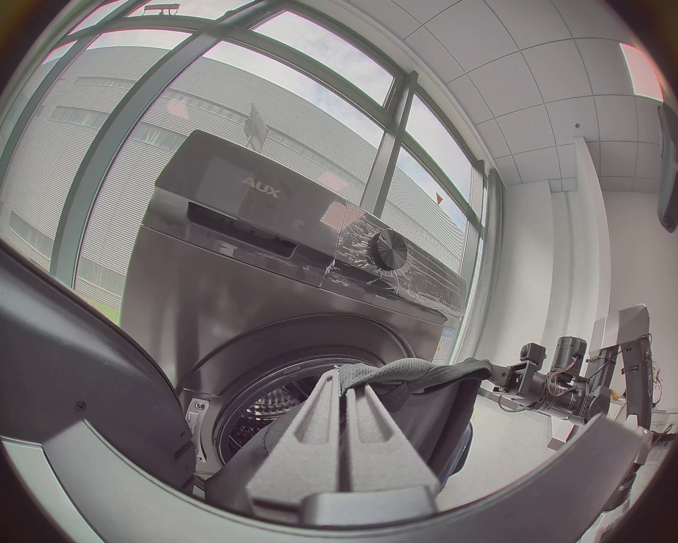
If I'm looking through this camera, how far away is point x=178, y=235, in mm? around 148 mm
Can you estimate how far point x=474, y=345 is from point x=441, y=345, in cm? around 197.3 cm
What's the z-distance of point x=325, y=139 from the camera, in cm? around 102.8 cm
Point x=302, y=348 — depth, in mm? around 233 mm
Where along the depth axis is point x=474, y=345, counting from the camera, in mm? around 1719 mm
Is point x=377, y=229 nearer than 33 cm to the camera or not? yep
